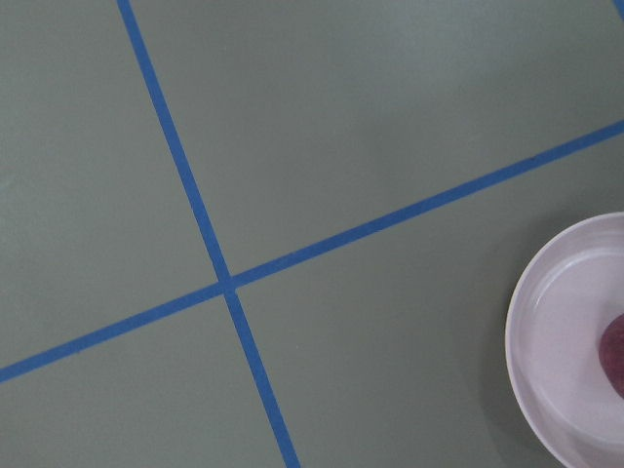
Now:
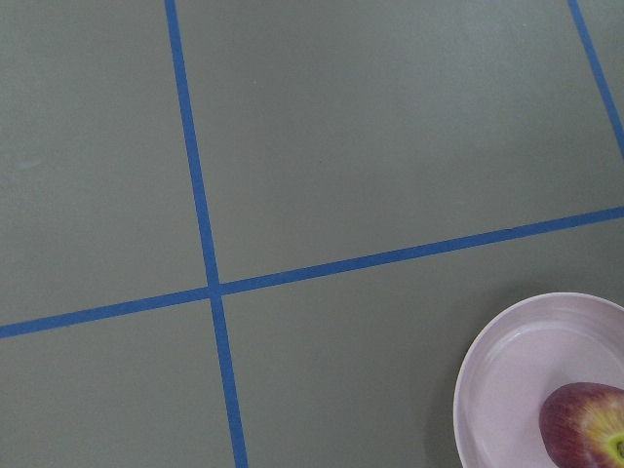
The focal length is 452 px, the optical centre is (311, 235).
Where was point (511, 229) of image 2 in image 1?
[534, 158]
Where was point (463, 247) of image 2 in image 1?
[485, 186]
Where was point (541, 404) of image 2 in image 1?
[598, 339]
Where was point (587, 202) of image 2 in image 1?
[611, 112]
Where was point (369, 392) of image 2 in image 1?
[412, 361]
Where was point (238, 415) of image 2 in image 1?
[278, 411]
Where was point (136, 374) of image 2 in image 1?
[162, 389]
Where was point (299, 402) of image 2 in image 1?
[340, 385]
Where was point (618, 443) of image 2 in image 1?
out of view
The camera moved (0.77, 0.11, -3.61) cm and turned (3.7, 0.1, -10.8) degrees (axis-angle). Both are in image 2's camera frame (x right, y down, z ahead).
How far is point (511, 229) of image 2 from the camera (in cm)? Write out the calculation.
Same point in image 1: (534, 158)
Lens distortion: small
With the camera's turn undone = (534, 158) rotated by (-3.7, -0.1, 10.8) degrees = (539, 230)
Parallax in x = 539 - 511 = 28 px
Pixels from centre = 539 - 311 = 228 px
Depth = (focal length × move right - pixels from centre × move ahead) / parallax = (452 × 0.77 - 228 × (-3.61)) / 28 = (348.04 - (-823.08)) / 28 = 1171.12 / 28 = 41.8 cm
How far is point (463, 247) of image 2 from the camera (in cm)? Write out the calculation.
Same point in image 1: (485, 186)
Lens distortion: small
With the camera's turn undone = (485, 186) rotated by (-3.7, -0.1, 10.8) degrees = (487, 248)
Parallax in x = 487 - 463 = 24 px
Pixels from centre = 487 - 311 = 176 px
Depth = (focal length × move right - pixels from centre × move ahead) / parallax = (452 × 0.77 - 176 × (-3.61)) / 24 = (348.04 - (-635.36)) / 24 = 983.4 / 24 = 41.0 cm
